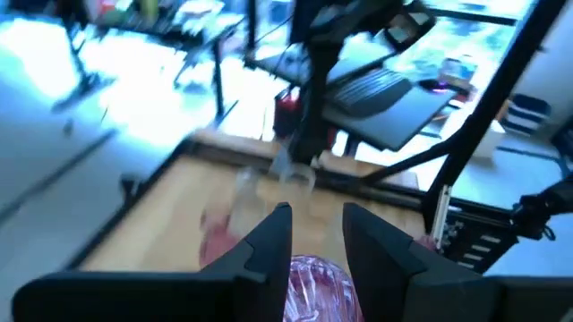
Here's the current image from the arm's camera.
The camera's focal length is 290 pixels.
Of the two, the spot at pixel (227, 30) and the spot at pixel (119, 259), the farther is the spot at pixel (227, 30).
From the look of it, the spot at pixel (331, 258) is 2 ft from the camera.
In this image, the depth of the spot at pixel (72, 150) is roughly 7 ft.
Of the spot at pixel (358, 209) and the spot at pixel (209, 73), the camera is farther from the spot at pixel (209, 73).
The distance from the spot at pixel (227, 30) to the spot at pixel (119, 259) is 6 ft.
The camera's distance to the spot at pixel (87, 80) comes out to 9 ft.
